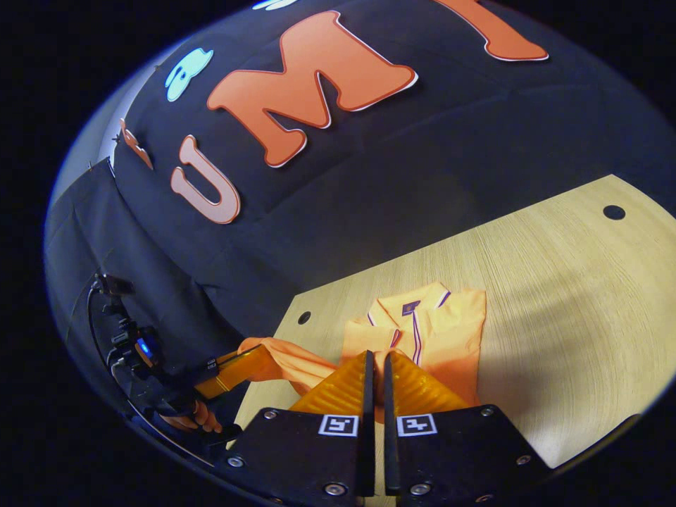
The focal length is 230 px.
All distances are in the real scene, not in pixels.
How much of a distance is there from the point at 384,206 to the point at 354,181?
0.091 meters

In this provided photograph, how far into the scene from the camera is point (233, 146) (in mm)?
424

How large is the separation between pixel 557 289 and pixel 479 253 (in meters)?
0.191

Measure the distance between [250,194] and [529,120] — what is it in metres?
0.643

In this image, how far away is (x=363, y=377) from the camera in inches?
4.19

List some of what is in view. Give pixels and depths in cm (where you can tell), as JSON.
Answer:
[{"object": "shirt", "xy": [436, 331], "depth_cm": 30.5}, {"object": "table", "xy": [590, 296]}]

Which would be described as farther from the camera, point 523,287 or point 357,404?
point 523,287

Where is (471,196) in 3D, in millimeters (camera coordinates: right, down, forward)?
(273, -138, 400)

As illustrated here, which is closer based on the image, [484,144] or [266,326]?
[484,144]

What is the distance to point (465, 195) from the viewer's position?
0.402 meters

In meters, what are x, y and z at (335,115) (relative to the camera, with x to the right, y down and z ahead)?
(-0.016, -0.280, 0.339)

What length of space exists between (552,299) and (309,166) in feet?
1.674

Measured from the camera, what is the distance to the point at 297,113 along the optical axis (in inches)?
13.58

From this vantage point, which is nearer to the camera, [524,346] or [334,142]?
[524,346]

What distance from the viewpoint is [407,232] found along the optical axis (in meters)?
0.515

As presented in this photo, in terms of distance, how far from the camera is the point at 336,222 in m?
0.541

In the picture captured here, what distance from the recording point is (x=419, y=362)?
0.936 feet

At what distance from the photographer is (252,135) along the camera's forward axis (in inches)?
15.60
